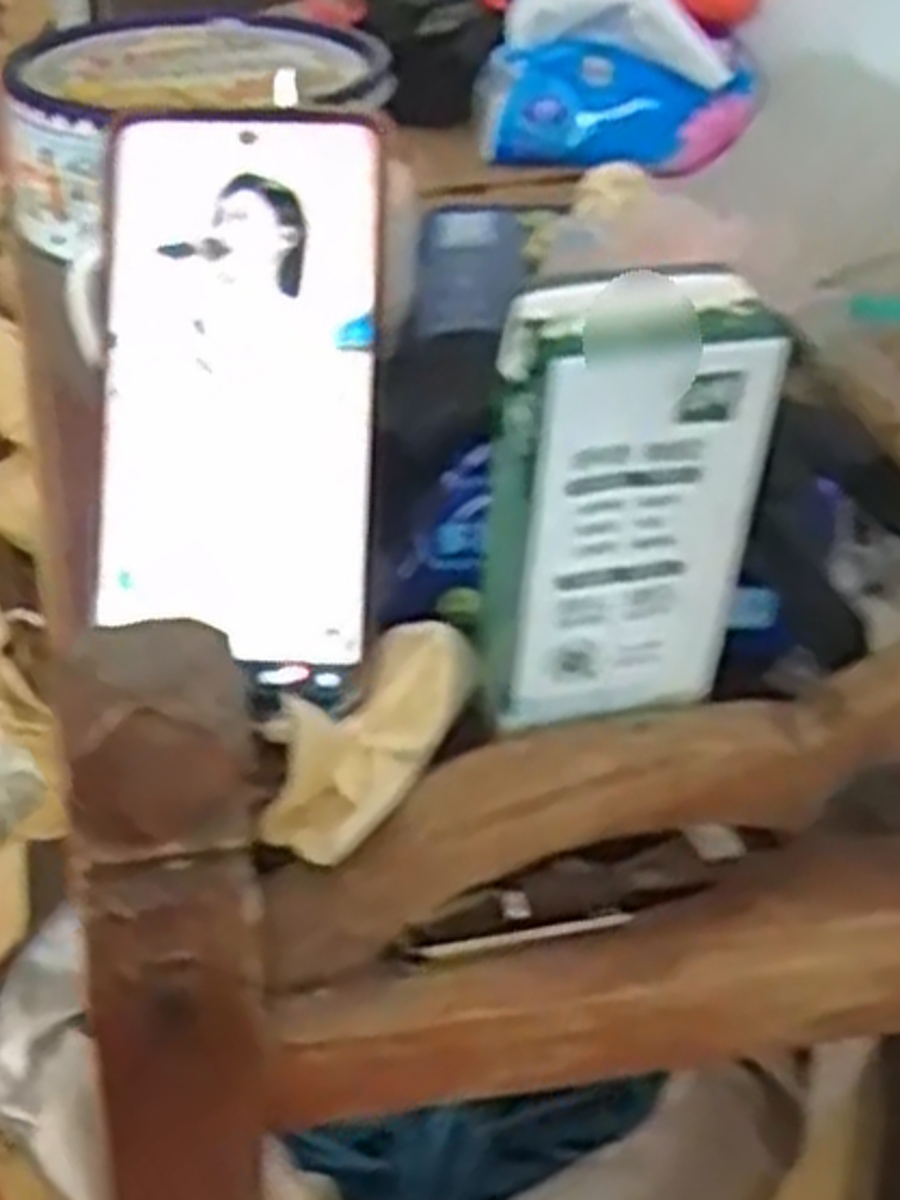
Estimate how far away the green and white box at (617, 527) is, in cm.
37.6
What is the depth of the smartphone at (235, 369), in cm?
41.0
